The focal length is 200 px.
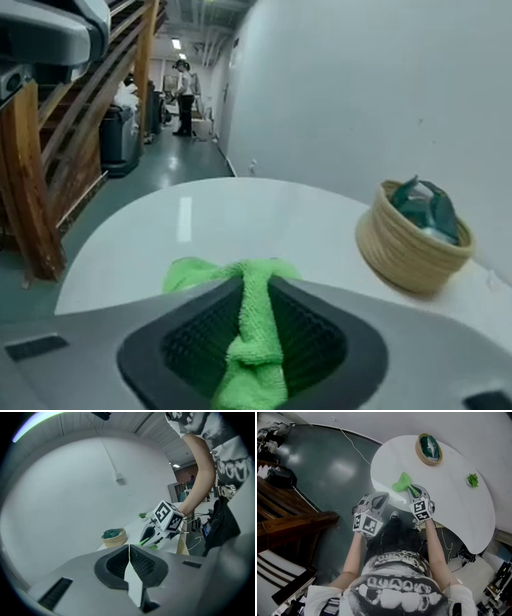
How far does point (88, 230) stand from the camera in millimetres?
1149

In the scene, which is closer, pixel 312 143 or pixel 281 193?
pixel 281 193

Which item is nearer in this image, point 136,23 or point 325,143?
point 325,143

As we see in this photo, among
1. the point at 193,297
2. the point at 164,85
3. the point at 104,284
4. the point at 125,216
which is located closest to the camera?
the point at 193,297

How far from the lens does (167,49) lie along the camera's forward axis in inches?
129.84

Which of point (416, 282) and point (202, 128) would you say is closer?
point (416, 282)

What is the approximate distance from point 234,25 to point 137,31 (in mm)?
2255

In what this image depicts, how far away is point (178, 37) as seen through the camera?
319.0 centimetres

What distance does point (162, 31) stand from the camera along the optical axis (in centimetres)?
303.4

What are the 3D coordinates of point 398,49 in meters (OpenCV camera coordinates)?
(0.415, -0.430, 0.413)

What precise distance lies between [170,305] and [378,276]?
264mm

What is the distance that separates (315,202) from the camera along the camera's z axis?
41.5 cm

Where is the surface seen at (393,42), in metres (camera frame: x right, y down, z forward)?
(0.414, -0.466, 0.424)

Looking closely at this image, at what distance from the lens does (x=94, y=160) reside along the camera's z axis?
4.759 feet

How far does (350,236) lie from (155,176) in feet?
7.091

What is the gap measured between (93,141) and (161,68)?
124.96 inches

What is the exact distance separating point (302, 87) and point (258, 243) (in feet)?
3.195

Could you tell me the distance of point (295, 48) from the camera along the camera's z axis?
0.990 m

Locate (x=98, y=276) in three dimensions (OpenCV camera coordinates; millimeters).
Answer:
(-155, 75, 172)

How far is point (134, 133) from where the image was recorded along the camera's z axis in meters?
1.937

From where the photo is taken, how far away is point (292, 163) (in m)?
1.052

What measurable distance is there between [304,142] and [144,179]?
68.12 inches

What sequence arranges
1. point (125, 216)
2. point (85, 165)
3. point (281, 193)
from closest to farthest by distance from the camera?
point (125, 216)
point (281, 193)
point (85, 165)
